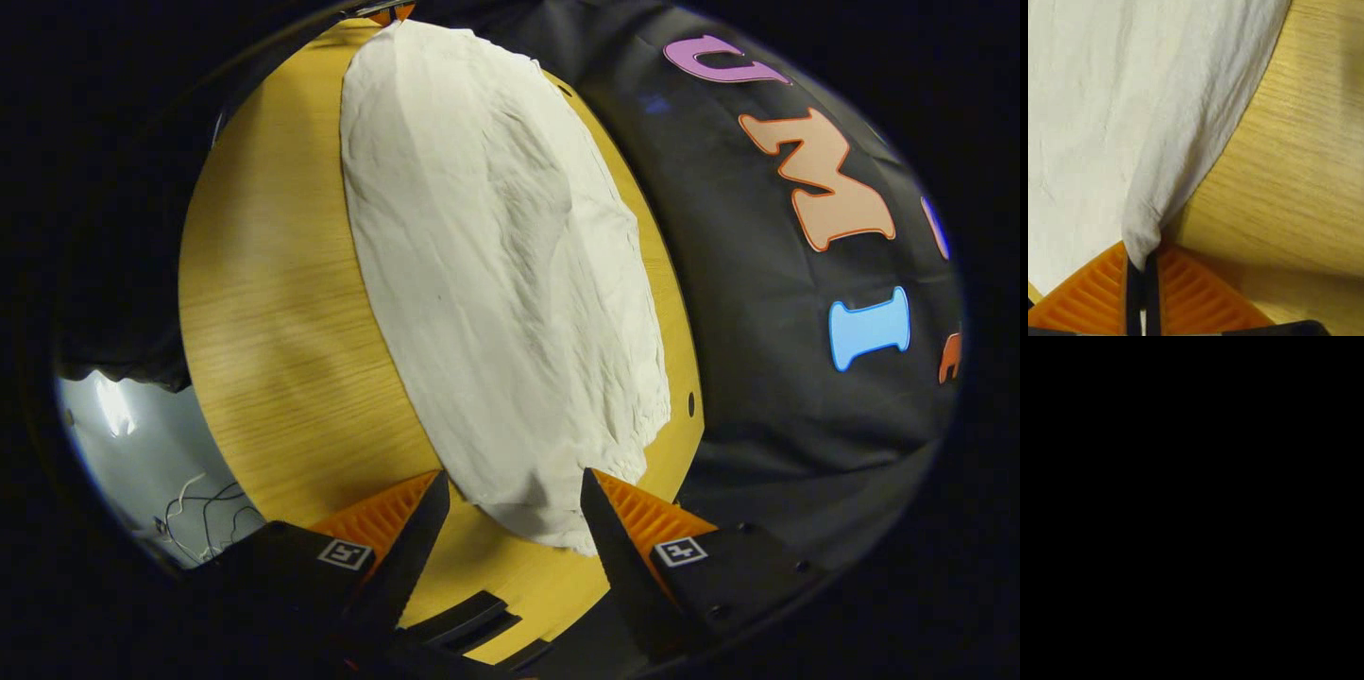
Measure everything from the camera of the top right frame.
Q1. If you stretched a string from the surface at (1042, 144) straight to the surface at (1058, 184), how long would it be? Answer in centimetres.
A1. 2.9 centimetres

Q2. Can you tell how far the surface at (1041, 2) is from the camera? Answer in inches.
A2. 6.3 inches

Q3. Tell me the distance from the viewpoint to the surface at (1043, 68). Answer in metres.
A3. 0.168 metres

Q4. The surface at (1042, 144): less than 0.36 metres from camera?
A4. yes

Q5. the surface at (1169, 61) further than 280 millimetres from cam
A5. no

